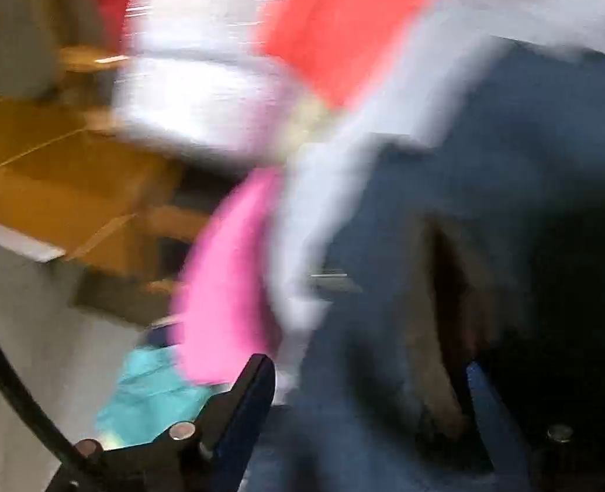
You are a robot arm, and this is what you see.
### what depth is the spot at pixel 115,291 at
In centimetres, please. Reply in plain English.
The distance from the camera to the spot at pixel 115,291 is 433.1 centimeters.

### The spot at pixel 303,50 or the spot at pixel 231,355: which one is nearer the camera? Reply in plain English.
Between the spot at pixel 303,50 and the spot at pixel 231,355, the one closer to the camera is the spot at pixel 231,355.

### Under 50 centimeters from the camera, the spot at pixel 396,186? Write 1 for yes and 0 for no.
1

### Estimate the extra distance from the camera to the spot at pixel 151,298 compared with the spot at pixel 239,5. In centimetres, please. Reply in plain English.
From the camera, the spot at pixel 151,298 is more distant than the spot at pixel 239,5 by 375.9 centimeters.

### The spot at pixel 314,50 — depth (centimetres)? Reply in plain English.
Judging by eye, the spot at pixel 314,50 is 62.7 centimeters from the camera.

### Estimate the real-world distance between the spot at pixel 231,355 and the spot at pixel 239,5. In centimetres, please. Reply in plain English.
From the spot at pixel 231,355 to the spot at pixel 239,5 it is 73.4 centimeters.

